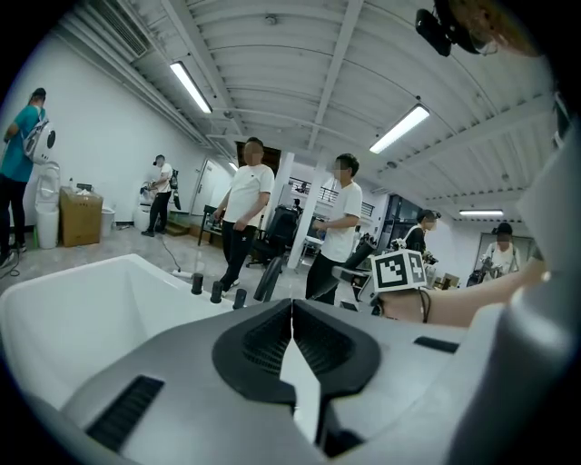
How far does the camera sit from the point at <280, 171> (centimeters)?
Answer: About 329.4 cm
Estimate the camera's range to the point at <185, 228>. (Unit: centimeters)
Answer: About 293.2 cm
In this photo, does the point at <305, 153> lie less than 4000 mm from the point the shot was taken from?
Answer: Yep
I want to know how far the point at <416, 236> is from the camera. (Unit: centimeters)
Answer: About 125.6 cm
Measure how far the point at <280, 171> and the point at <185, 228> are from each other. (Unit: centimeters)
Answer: About 277.4 cm
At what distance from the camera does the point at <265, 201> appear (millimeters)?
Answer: About 1313 mm
